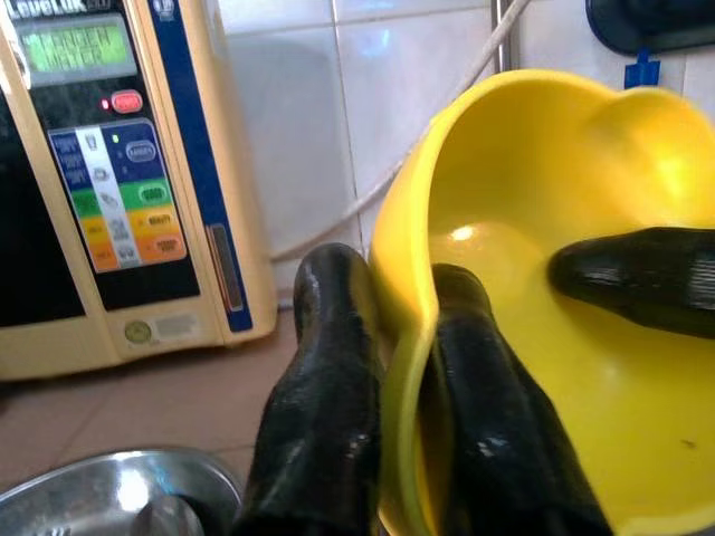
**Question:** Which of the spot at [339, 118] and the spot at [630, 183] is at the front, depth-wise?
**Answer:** the spot at [630, 183]

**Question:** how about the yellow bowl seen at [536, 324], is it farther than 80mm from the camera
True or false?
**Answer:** true

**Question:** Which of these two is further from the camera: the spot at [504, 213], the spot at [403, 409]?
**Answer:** the spot at [504, 213]

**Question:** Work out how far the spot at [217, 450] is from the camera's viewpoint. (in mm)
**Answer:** around 276mm

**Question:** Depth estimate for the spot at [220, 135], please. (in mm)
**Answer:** around 322mm

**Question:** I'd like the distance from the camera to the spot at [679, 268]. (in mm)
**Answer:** around 121mm

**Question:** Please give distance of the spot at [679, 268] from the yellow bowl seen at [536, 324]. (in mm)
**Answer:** around 42mm

